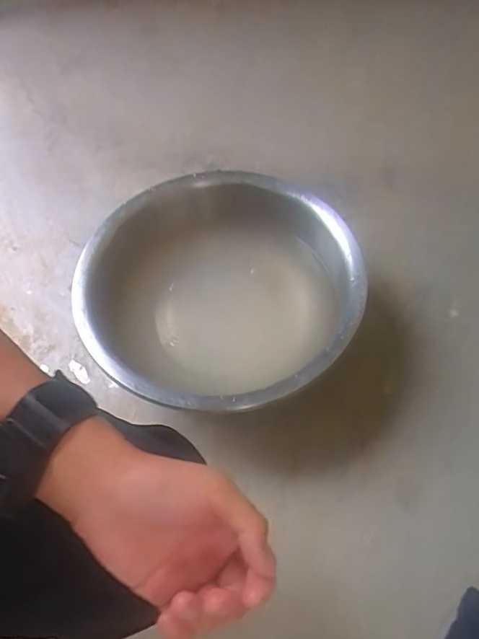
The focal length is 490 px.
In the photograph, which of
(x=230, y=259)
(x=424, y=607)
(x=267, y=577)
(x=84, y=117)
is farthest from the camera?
(x=84, y=117)

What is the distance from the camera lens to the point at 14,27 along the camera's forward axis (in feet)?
3.513

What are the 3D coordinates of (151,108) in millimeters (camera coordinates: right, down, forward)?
(-163, -390, 899)

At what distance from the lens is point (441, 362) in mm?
663

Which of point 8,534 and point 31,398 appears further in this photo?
point 8,534

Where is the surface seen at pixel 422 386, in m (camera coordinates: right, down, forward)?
(0.242, 0.088, 0.644)

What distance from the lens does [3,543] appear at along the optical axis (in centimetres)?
34.1

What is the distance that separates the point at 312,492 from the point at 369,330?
0.224 meters

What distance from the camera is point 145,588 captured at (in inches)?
11.24

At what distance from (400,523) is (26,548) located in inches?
16.00

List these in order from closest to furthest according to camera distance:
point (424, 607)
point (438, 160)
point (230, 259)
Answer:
point (424, 607) < point (230, 259) < point (438, 160)

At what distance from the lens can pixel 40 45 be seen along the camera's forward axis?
3.436 feet

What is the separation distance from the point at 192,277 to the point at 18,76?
24.43 inches

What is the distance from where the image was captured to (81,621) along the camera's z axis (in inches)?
13.22

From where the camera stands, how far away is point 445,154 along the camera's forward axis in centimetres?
109.9

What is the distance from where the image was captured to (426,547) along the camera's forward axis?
1.804ft

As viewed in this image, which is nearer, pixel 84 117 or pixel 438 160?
pixel 84 117

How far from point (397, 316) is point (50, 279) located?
51.8 centimetres

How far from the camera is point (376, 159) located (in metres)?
1.092

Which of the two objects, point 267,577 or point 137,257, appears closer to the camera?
point 267,577

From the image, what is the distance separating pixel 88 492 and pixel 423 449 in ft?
1.527

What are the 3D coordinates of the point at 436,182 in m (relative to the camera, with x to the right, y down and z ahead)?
(0.460, -0.322, 1.141)

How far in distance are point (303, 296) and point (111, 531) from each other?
453 millimetres
